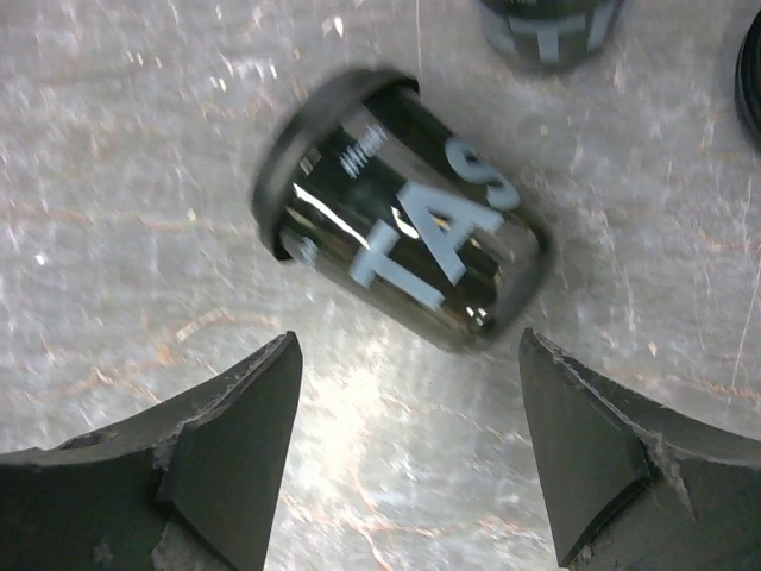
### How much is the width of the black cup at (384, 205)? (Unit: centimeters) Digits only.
6.8

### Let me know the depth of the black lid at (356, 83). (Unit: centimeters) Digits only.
17.7

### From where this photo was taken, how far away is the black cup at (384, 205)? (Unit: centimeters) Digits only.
17.0

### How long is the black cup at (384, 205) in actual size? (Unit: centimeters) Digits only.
10.2

